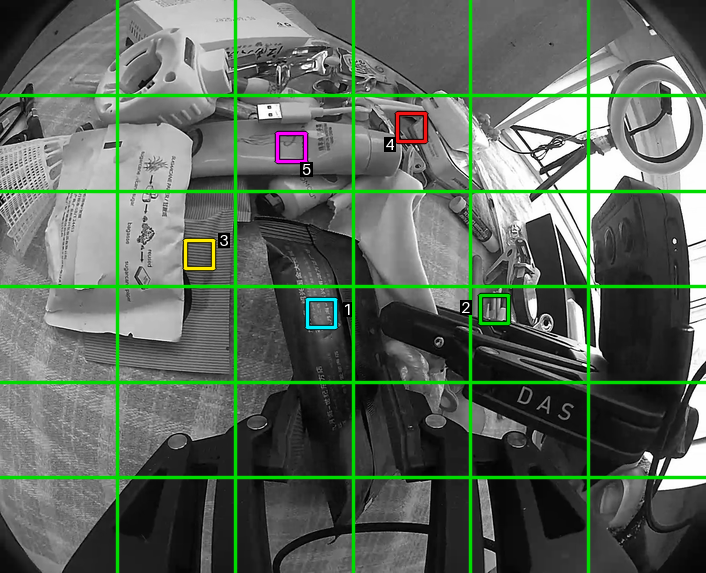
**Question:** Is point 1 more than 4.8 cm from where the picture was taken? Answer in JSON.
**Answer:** {"value": true}

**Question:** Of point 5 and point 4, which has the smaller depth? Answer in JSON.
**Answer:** {"value": "point 5"}

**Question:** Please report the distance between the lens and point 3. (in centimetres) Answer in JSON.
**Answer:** {"value_cm": 10.5}

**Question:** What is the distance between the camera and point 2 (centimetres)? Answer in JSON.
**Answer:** {"value_cm": 21.2}

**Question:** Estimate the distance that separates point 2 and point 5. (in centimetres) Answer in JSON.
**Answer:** {"value_cm": 20.1}

